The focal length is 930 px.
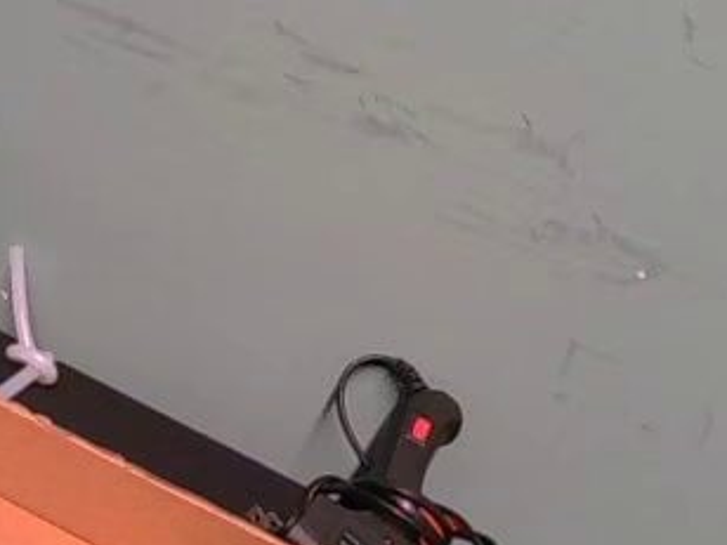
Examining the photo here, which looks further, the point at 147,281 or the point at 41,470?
the point at 147,281

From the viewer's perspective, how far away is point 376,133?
0.386m

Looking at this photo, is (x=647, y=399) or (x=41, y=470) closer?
(x=41, y=470)

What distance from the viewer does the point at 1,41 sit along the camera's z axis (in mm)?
412

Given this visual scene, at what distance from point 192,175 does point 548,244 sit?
154 millimetres

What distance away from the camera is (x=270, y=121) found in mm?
394

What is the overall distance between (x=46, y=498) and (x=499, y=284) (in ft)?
0.656

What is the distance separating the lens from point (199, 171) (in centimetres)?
40.6

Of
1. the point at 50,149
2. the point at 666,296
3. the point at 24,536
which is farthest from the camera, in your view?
the point at 50,149

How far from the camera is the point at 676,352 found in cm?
38.7

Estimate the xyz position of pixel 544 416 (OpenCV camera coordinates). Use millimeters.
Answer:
(77, 62, 404)

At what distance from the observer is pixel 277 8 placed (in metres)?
0.381

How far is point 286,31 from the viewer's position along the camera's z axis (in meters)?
0.383

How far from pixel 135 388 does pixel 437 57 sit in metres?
0.207

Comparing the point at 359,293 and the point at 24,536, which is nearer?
the point at 24,536

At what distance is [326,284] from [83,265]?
11.8 cm

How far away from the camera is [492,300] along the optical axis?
1.295 ft

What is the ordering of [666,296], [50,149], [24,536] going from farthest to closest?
[50,149]
[666,296]
[24,536]

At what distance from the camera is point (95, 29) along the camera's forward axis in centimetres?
40.0

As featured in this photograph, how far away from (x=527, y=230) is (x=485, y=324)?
44 millimetres

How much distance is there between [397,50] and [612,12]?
0.264ft

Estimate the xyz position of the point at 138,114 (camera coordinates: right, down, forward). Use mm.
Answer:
(-99, -69, 405)

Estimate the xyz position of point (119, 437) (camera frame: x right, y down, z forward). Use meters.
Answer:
(-0.109, 0.074, 0.405)
